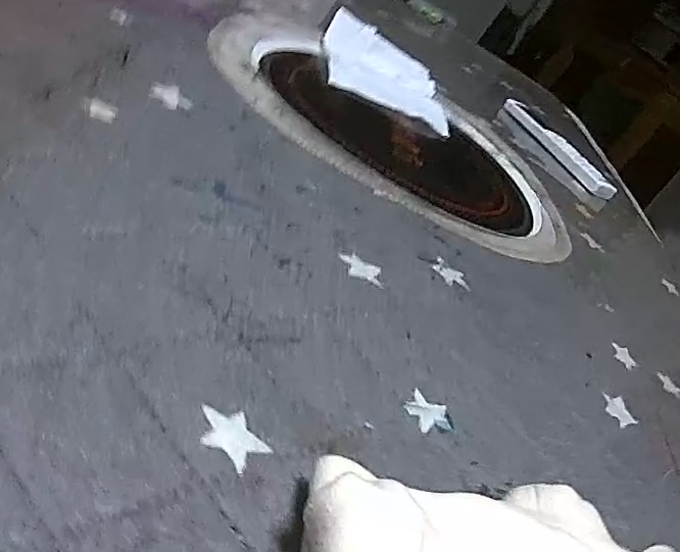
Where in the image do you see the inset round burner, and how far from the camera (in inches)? (395, 149), 21.4 in
